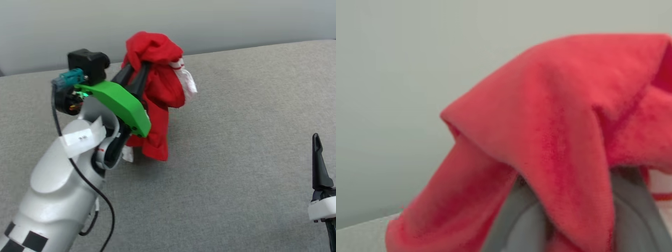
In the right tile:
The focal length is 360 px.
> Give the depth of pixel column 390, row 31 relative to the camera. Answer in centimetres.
Somewhere near 44.3 centimetres.
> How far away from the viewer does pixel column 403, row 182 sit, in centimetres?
58.1 centimetres from the camera.
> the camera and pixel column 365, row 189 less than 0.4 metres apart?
no
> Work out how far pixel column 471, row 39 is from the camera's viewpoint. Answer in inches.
19.0 inches, roughly.
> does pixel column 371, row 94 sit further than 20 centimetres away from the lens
yes
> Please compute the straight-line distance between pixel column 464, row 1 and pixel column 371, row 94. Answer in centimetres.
It comes to 16.6 centimetres.
